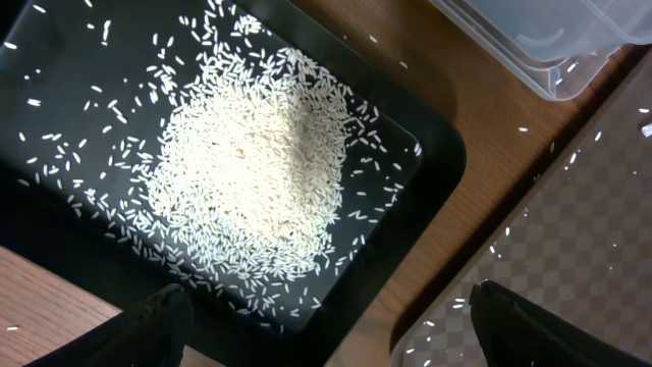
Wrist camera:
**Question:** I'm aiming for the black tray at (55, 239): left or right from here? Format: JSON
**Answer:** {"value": "left"}

